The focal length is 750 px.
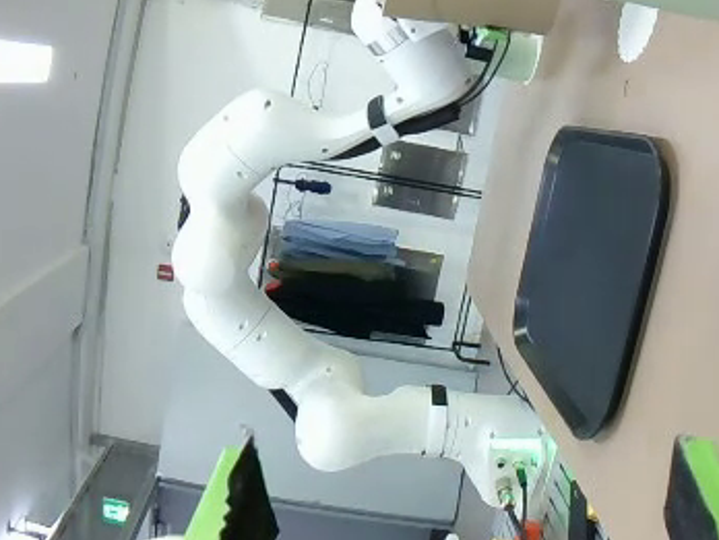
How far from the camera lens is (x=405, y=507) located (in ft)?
15.931

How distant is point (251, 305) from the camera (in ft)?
3.448

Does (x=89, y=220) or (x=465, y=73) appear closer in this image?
(x=465, y=73)

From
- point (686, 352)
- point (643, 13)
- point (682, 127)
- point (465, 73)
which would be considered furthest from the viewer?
point (465, 73)

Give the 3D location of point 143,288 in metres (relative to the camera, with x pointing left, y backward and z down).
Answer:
(1.359, -4.587, 0.121)

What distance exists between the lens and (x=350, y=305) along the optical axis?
4.347 meters

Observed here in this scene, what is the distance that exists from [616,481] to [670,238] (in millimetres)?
195

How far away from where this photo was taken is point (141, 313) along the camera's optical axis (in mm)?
4617

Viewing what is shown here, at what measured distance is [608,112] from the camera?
0.706 m

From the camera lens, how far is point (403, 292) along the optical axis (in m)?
4.394

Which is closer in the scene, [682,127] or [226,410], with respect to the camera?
[682,127]

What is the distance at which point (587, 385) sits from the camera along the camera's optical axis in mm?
641

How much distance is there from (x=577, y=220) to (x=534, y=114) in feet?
1.030

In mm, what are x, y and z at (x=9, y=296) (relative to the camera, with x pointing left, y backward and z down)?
(1677, -3321, 135)

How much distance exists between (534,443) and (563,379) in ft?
1.388

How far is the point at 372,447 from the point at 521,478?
23.0cm

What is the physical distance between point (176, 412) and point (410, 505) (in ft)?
5.411

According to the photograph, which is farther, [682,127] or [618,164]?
[618,164]

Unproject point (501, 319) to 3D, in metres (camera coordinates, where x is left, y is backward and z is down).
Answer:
(-0.194, -1.017, 0.069)

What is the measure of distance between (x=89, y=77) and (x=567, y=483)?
3590 millimetres

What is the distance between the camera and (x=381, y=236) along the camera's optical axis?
4.435 meters

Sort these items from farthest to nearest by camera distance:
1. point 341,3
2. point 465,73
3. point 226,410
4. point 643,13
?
point 226,410
point 341,3
point 465,73
point 643,13

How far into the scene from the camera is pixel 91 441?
4788 millimetres
